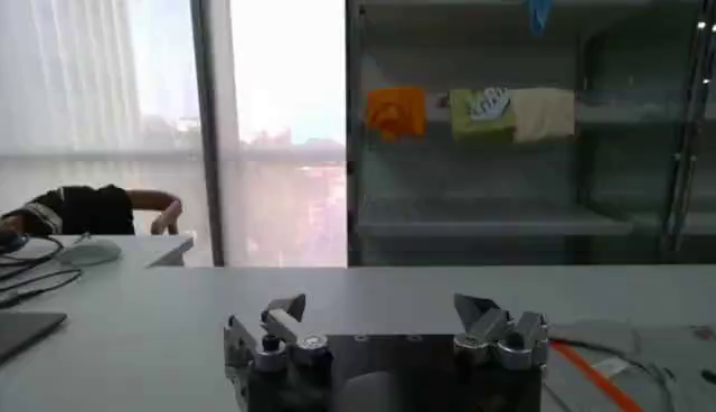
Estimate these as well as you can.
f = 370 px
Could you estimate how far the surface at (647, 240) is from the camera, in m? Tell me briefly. The camera sees the surface at (647, 240) at a depth of 1.162 metres.
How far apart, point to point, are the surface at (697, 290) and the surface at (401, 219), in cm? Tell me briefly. Going straight from the surface at (697, 290) to the surface at (401, 219) covers 78.3 centimetres.
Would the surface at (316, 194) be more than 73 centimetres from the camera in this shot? yep
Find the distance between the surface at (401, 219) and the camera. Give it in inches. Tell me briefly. The surface at (401, 219) lies at roughly 48.8 inches from the camera.
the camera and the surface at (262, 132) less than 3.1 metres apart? yep
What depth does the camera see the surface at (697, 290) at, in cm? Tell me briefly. The camera is separated from the surface at (697, 290) by 55.7 centimetres.
